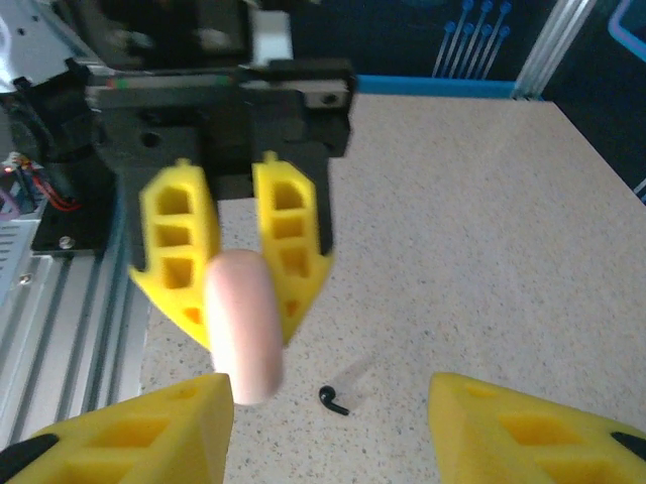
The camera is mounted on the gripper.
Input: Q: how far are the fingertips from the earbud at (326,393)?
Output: It measures 27.9 cm.
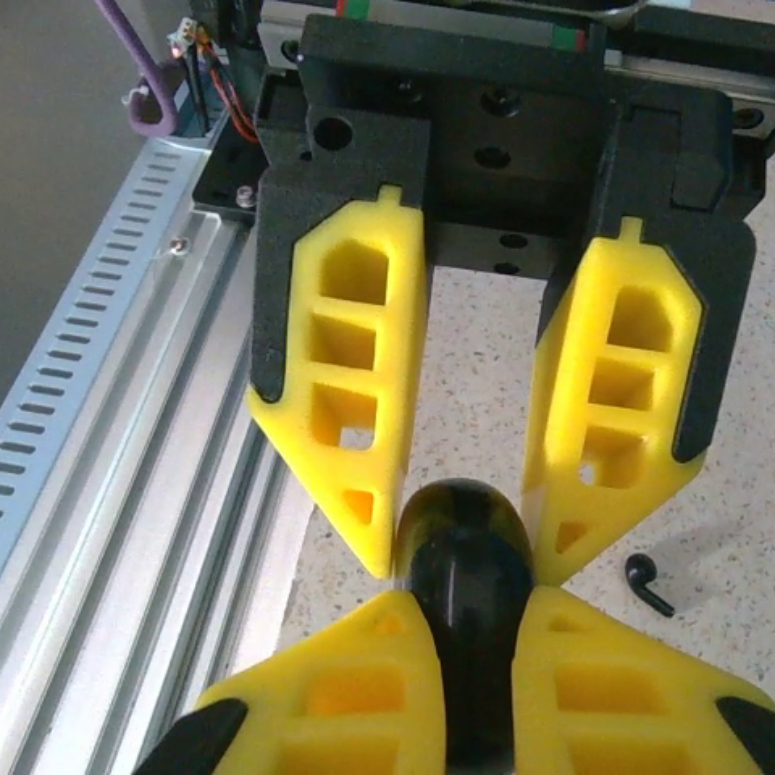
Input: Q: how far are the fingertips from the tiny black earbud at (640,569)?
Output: It measures 22.9 cm.
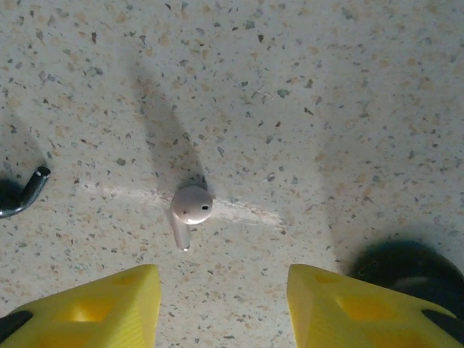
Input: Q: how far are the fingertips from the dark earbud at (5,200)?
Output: It measures 10.0 cm.
